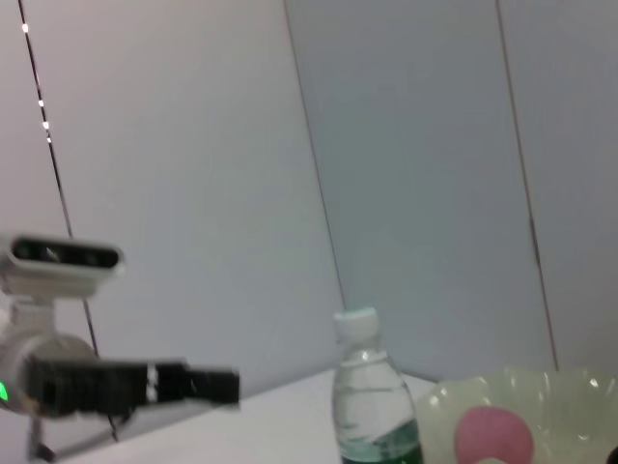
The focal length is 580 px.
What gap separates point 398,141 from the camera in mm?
754

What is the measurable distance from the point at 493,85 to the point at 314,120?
0.371 m

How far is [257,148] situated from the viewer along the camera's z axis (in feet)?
2.957

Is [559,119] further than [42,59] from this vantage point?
No

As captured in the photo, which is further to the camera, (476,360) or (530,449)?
(476,360)

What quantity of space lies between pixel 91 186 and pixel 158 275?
0.151m

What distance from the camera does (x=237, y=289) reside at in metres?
0.881

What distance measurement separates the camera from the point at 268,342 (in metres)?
0.901

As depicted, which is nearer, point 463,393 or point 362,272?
point 463,393

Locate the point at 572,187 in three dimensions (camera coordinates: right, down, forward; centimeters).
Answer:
(23.9, -4.3, 54.9)

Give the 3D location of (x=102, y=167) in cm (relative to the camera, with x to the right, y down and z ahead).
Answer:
(-28.8, -8.9, 79.8)

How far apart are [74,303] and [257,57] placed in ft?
1.471

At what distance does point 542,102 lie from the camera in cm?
56.0

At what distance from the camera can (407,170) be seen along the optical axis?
748 mm

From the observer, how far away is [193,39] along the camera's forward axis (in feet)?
2.828

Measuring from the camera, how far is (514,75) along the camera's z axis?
58.2cm

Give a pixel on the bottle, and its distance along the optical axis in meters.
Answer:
(373, 406), 0.399 meters

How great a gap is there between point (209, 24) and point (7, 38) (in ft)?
0.896
